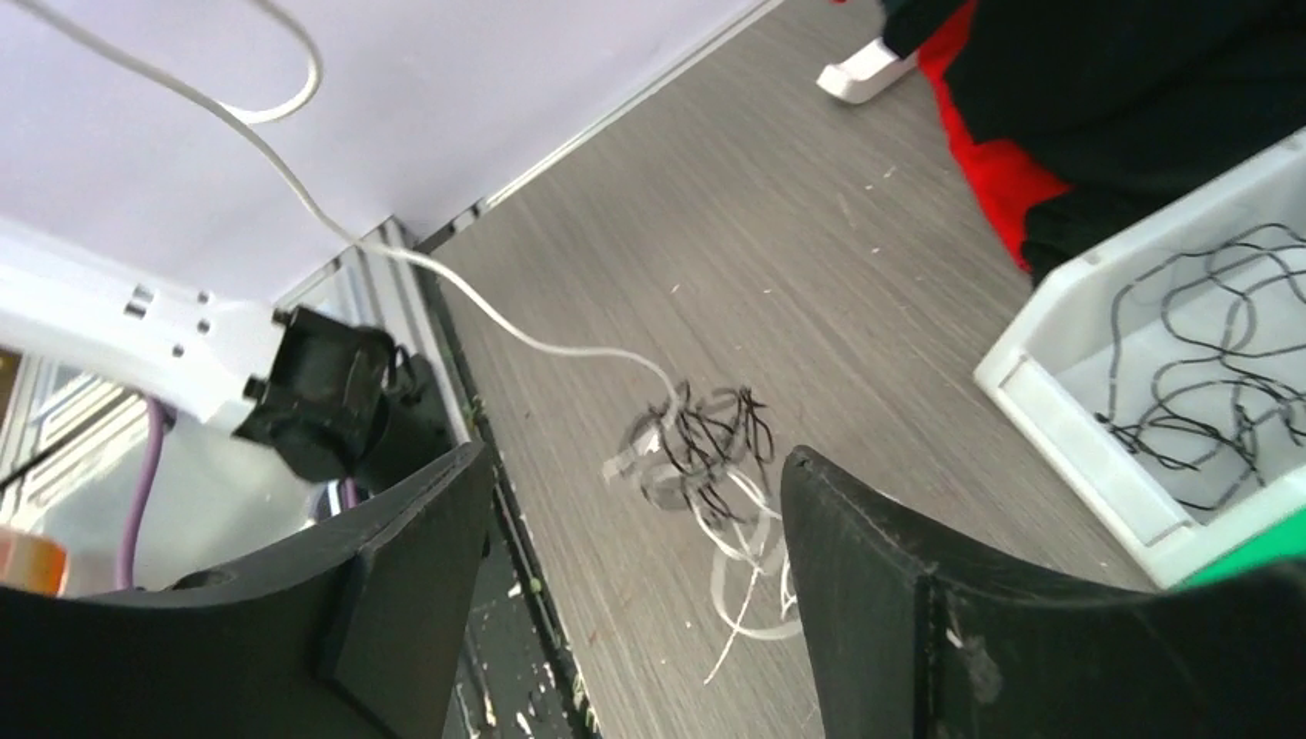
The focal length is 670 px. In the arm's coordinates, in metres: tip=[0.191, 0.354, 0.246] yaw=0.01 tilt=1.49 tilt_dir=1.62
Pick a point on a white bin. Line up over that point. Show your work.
White bin: at (1044, 368)
Where the gripper would land: (822, 664)
Offset right in the picture ≈ 0.135 m
Offset up in the picture ≈ 0.123 m
Picture right, in the arm's axes = (cos(yaw), sin(yaw)) = (cos(0.01), sin(0.01)) = (1.000, 0.010)
Picture up, in the arm's axes = (-sin(yaw), cos(yaw)) = (-0.010, 1.000)
Move = offset right · picture right + offset up · picture up = 0.135 · (1.000, 0.010) + 0.123 · (-0.010, 1.000) = (0.134, 0.124) m
Goal = tip + move = (0.191, 0.354) + (0.134, 0.124) = (0.325, 0.478) m
Distance to move = √(0.134² + 0.124²) = 0.183 m
Already lined up (within 0.02 m)? 0.183 ≥ 0.02, so no
